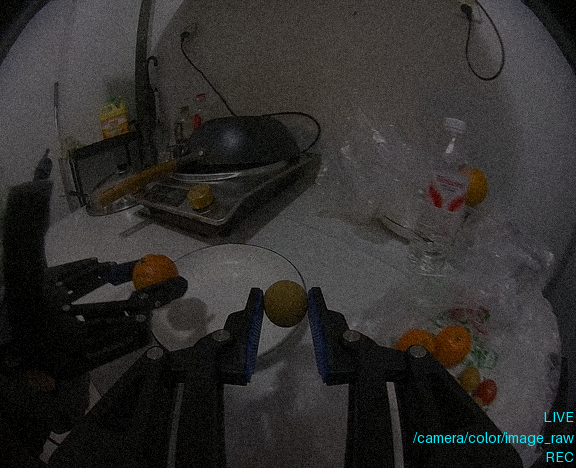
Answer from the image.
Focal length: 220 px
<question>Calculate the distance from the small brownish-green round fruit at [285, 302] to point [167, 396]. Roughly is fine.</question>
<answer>It's about 74 millimeters.</answer>
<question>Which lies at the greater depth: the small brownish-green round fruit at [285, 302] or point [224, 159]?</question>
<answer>That's point [224, 159].</answer>
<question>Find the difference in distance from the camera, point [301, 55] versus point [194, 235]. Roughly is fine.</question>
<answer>Estimated 115 millimeters.</answer>
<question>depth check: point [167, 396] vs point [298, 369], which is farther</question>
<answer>It's point [298, 369].</answer>
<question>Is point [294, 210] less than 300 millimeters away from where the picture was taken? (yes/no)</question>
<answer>no</answer>
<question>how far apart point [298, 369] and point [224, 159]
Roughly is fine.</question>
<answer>Estimated: 395 millimeters.</answer>
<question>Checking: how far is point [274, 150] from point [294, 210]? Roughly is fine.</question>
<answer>I'd say 139 millimeters.</answer>
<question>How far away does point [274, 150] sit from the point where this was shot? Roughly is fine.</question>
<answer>I'd estimate 458 millimeters.</answer>
